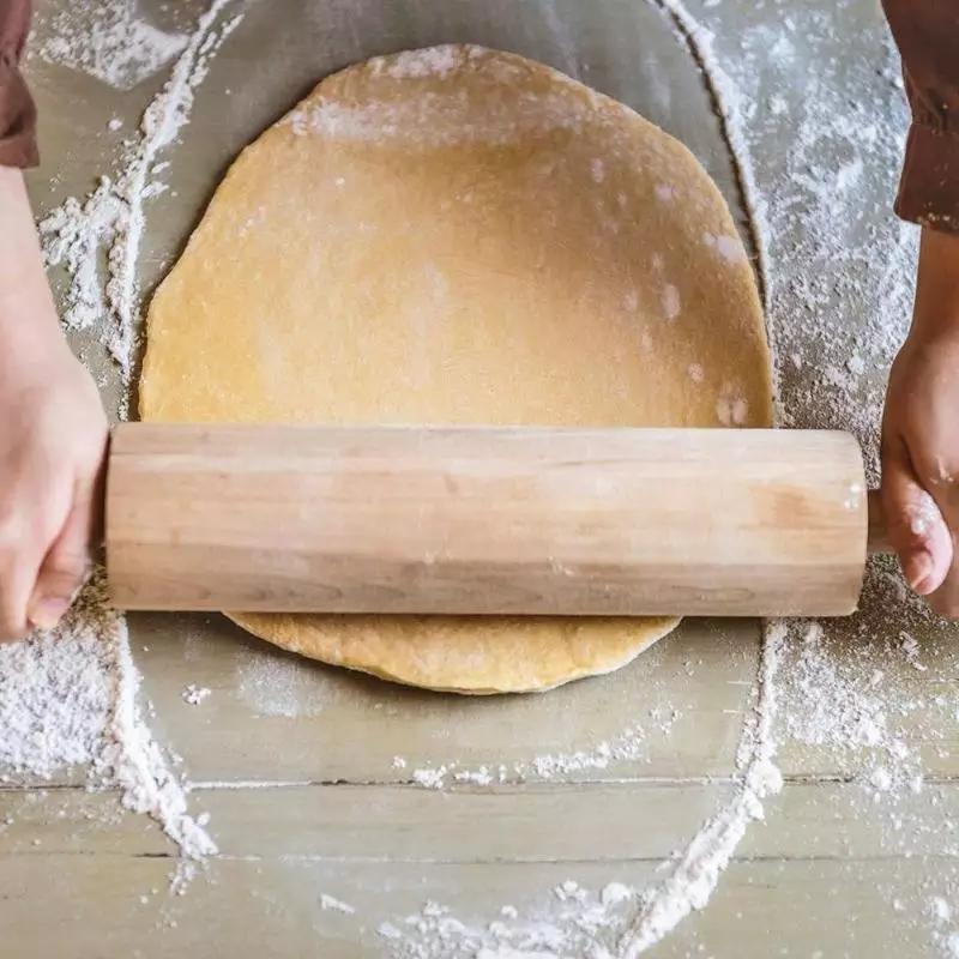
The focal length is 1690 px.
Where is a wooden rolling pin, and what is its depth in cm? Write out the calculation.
Location: (483, 519)
Edge pixels: (112, 519), (867, 525)
Apparent span = sqrt((867 - 112)^2 + (525 - 519)^2) = 755 px
Actual span: about 24.5 cm
Distance from the camera = focal length * actual span / apparent span = 1690 * 24.5 / 755 = 54.8 cm
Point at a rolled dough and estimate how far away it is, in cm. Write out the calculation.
Location: (462, 305)
Edge pixels: (169, 276), (764, 338)
Apparent span = sqrt((764 - 169)^2 + (338 - 276)^2) = 598 px
Actual span: about 22.2 cm
Distance from the camera = focal length * actual span / apparent span = 1690 * 22.2 / 598 = 62.7 cm
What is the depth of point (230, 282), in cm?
62.6
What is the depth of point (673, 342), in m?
0.626
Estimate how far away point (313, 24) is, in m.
0.694
